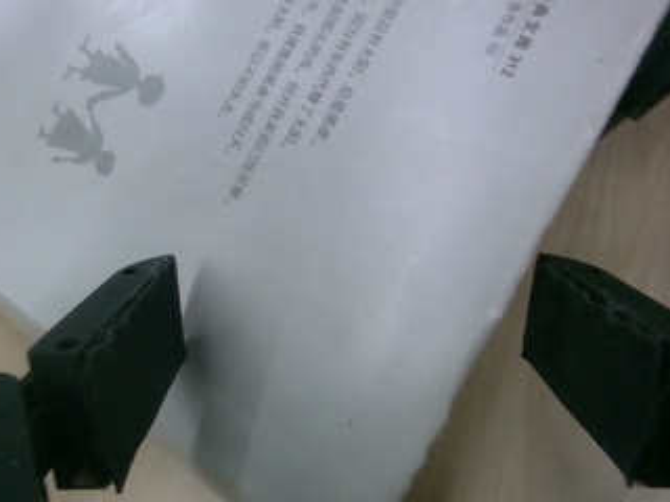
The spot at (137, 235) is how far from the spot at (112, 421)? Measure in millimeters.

My estimate is 59 mm.

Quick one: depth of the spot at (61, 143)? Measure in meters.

I'd say 0.125 m.

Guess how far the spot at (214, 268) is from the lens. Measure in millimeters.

105 mm from the camera.

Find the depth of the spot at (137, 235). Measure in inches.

The spot at (137, 235) sits about 4.4 in away.

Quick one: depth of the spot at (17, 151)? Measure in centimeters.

12.9 cm or so.

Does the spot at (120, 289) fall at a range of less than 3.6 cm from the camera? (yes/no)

No.

